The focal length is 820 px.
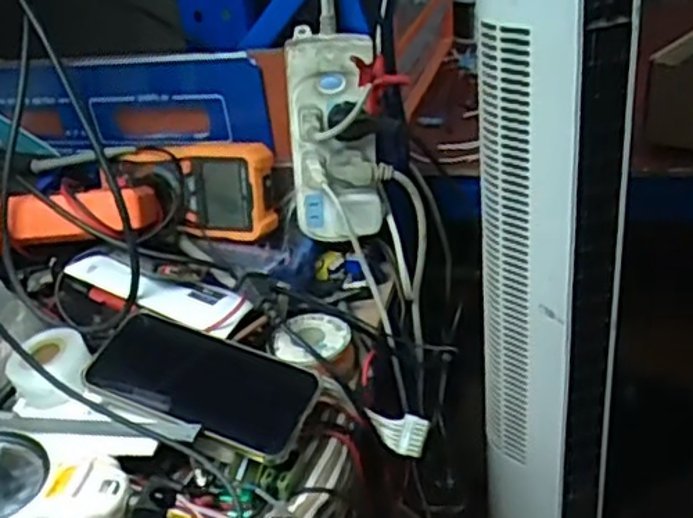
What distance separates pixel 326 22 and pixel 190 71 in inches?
5.34

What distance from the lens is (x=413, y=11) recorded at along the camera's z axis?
0.96m

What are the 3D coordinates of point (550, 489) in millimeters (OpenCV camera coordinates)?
(207, 234, 831)

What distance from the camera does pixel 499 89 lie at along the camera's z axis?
53.9 centimetres

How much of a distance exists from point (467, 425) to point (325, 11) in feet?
2.25

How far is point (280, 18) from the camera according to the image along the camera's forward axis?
728 mm

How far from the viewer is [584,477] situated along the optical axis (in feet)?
2.67

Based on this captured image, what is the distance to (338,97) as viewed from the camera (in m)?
0.68

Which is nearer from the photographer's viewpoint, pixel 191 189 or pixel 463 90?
pixel 191 189

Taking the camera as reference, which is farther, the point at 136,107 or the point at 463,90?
the point at 463,90

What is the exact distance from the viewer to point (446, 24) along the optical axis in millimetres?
1042

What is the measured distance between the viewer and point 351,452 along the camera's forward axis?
2.009 feet

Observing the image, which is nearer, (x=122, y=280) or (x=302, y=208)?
(x=122, y=280)

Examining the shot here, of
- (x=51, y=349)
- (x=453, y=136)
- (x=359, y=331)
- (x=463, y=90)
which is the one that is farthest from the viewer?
(x=463, y=90)

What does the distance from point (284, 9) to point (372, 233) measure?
21.1cm

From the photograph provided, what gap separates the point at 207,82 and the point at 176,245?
144 mm

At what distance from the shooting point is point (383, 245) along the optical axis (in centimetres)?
75.8

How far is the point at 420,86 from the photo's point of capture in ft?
3.83

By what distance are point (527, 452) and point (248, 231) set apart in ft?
1.21

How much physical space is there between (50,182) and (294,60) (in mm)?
260

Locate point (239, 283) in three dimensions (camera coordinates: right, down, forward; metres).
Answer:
(-0.087, 0.020, 0.659)

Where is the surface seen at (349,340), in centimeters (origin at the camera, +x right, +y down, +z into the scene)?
(0.3, 6.4, 65.0)

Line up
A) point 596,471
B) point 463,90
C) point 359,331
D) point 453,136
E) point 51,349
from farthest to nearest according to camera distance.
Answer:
point 463,90 → point 453,136 → point 596,471 → point 359,331 → point 51,349
